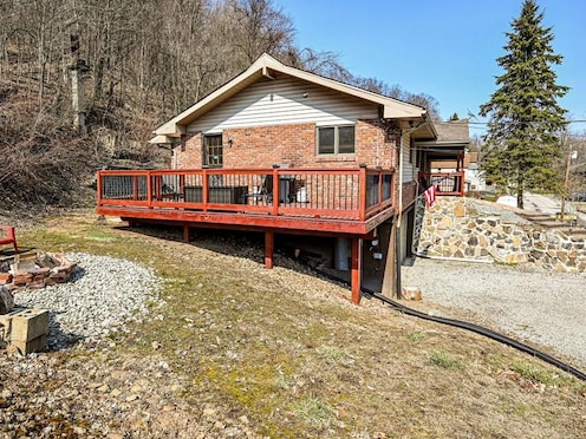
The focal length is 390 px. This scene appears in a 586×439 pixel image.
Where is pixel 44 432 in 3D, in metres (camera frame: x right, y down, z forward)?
(-1.83, 1.57, 2.73)

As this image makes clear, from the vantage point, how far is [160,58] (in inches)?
921

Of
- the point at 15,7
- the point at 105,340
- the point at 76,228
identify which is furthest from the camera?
the point at 15,7

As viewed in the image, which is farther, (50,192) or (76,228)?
(50,192)

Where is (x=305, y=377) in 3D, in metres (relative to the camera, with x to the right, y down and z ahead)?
(0.13, 1.76, 4.36)

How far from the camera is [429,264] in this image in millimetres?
15097

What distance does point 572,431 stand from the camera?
4.54 meters

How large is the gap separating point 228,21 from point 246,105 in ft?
51.5

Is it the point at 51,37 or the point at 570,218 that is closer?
the point at 51,37

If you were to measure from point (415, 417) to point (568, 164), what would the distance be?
25.8 meters

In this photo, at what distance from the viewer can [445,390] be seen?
4717 millimetres

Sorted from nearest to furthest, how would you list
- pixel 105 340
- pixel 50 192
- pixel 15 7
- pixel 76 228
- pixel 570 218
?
pixel 105 340
pixel 76 228
pixel 50 192
pixel 15 7
pixel 570 218

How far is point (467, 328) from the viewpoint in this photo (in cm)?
796

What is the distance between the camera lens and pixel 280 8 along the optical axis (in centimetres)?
2624

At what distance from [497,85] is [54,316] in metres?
29.9

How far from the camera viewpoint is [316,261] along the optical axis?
34.7 ft

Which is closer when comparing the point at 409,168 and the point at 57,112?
the point at 409,168

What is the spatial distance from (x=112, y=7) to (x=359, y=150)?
1616cm

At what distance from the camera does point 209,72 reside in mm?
22609

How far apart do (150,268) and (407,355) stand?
475 centimetres

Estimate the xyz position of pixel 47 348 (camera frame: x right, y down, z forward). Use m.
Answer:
(-2.68, 1.41, 4.04)

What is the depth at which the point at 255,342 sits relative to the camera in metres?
5.01

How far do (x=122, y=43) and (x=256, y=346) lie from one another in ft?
72.6
